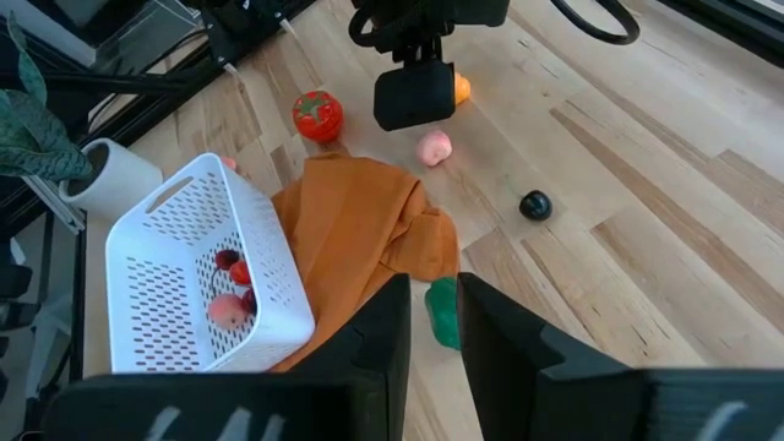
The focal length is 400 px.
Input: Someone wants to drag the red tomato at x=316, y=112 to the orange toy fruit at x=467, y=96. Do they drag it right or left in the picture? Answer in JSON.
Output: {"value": "right"}
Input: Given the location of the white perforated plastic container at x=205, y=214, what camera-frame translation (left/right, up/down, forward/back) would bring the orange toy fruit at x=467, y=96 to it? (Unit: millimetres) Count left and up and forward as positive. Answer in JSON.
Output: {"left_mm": 276, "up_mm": -120, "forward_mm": 21}
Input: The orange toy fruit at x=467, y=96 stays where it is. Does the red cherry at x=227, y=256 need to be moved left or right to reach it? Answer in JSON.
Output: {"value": "right"}
